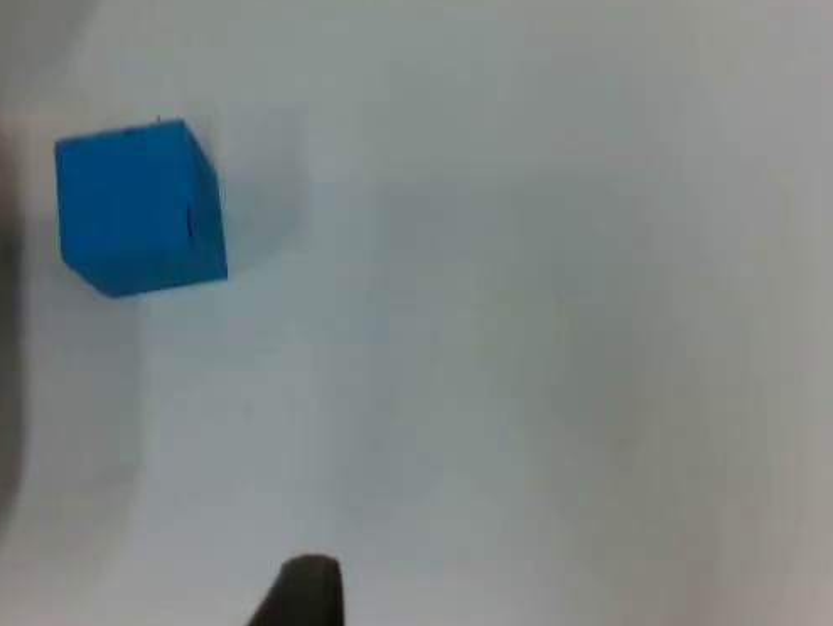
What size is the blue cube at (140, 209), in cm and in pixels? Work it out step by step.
Actual size ≈ 6.4 cm
Endpoints: (59, 223), (217, 197)
Size in the image = sqrt((217 - 59)^2 + (223 - 197)^2) = 160 px
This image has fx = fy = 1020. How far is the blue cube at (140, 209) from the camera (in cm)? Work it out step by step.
Depth = focal length * actual size / size in the image = 1020 * 6.4 / 160 = 40.8 cm
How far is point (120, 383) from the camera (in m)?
0.412
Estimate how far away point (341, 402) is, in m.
0.400
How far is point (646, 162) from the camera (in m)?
0.414
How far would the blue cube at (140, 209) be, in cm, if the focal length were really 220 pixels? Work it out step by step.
Depth = focal length * actual size / size in the image = 220 * 6.4 / 160 = 8.8 cm
